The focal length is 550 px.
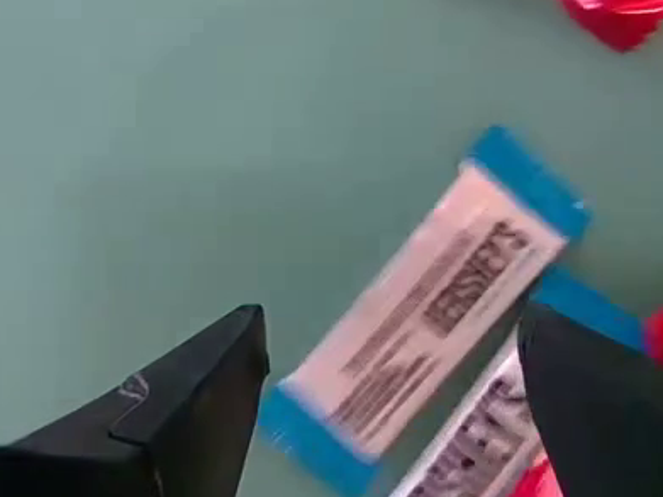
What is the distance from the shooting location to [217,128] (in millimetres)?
143

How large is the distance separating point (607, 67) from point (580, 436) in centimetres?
9.6

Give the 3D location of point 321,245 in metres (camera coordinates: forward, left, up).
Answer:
(0.144, 0.003, 0.001)

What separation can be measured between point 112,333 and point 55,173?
0.148 feet

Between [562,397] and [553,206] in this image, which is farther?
[553,206]

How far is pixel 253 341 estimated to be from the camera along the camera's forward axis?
94mm

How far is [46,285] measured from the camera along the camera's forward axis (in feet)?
0.493

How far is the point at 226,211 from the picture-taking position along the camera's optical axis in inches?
5.71

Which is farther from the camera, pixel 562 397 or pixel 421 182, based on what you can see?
pixel 421 182

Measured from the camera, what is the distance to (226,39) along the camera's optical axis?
141 mm

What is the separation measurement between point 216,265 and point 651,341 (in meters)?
0.114

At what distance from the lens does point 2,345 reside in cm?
15.3

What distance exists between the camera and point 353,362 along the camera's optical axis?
14.2 centimetres

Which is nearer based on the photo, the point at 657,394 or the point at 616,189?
the point at 657,394

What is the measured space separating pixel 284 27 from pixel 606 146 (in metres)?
0.087

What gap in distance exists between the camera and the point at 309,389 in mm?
144

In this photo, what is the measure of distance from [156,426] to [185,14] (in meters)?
0.114

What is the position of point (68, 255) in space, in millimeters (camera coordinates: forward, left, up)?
(149, 70, -2)

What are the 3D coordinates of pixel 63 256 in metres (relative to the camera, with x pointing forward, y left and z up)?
(0.149, 0.072, -0.002)

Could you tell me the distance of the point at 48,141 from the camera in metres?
0.147
